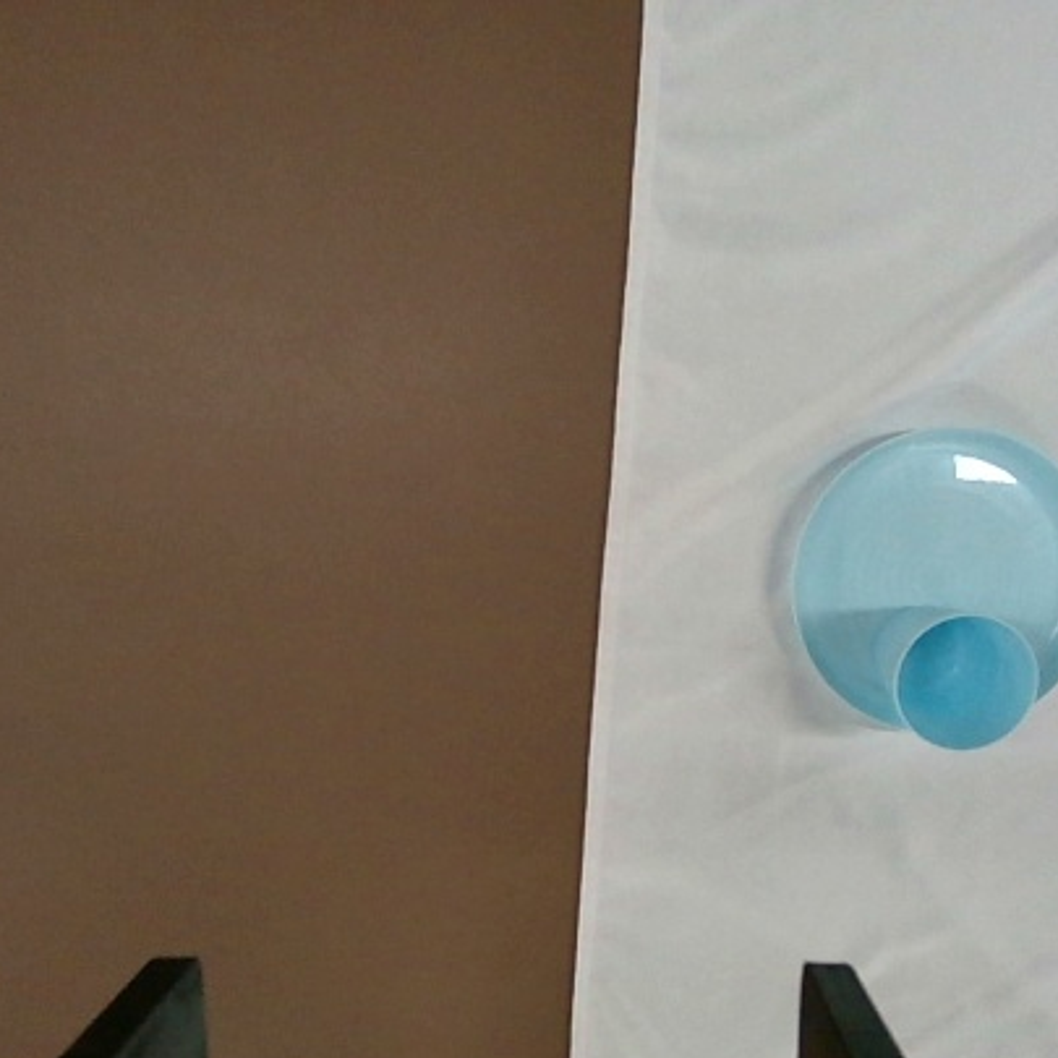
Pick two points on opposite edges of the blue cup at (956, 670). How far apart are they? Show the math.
Physical size ≈ 7.8 cm
Edge pixels: (956, 615), (956, 745)
Size in pixels = 745 - 615 = 130 px
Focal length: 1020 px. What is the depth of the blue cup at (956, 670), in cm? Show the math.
Depth = focal length · physical size / size in pixels = 1020 · 7.8 / 130 = 61.2 cm
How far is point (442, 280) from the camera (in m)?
0.60
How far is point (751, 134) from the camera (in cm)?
58.5
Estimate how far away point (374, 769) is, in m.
0.65
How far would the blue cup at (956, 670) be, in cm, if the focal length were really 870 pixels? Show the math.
Depth = focal length · physical size / size in pixels = 870 · 7.8 / 130 = 52.2 cm
